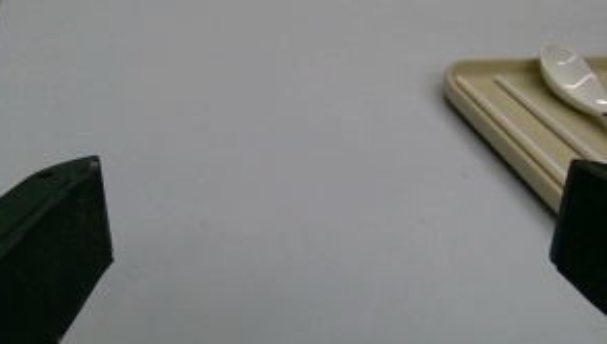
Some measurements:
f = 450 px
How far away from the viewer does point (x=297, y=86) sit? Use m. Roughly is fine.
0.27
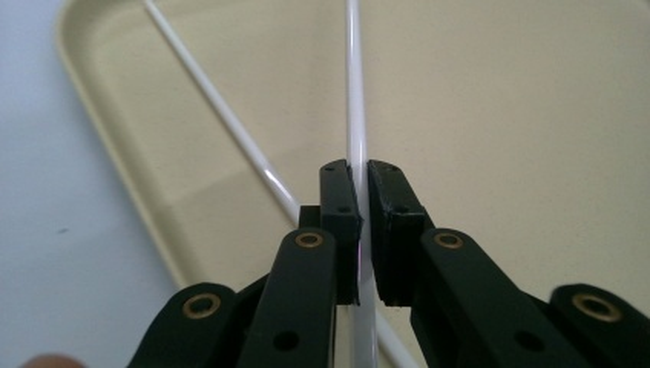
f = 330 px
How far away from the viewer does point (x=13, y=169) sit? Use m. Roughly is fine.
0.11
